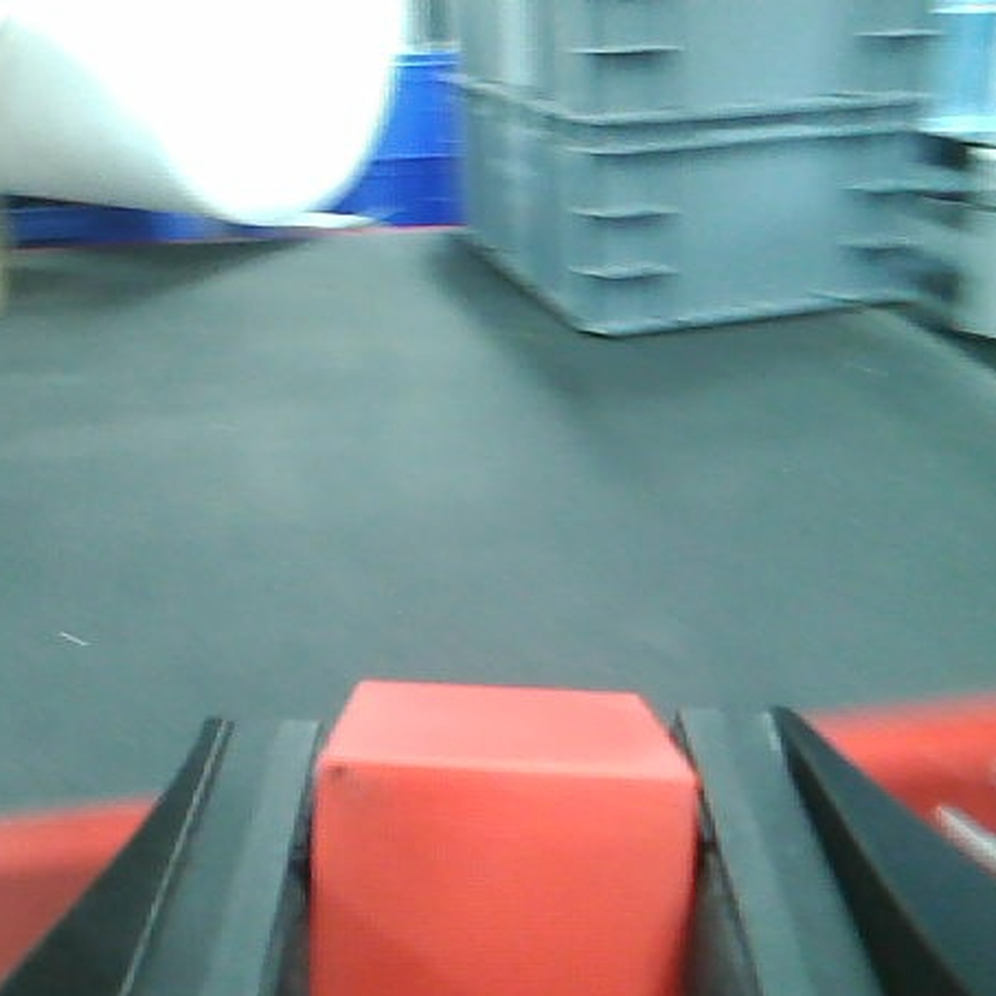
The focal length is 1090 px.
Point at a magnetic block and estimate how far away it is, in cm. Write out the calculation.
Pixel: (503, 845)
Opposite edges: (310, 867), (696, 867)
Span in pixels = 696 − 310 = 386 px
Real span ≈ 3.2 cm
Distance = focal length × real span ÷ span in pixels = 1090 × 3.2 ÷ 386 = 9.0 cm
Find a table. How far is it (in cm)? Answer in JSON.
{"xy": [442, 507], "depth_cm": 84.8}
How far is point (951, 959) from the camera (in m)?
0.068
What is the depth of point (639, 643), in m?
0.672
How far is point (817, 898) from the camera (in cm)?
8.3
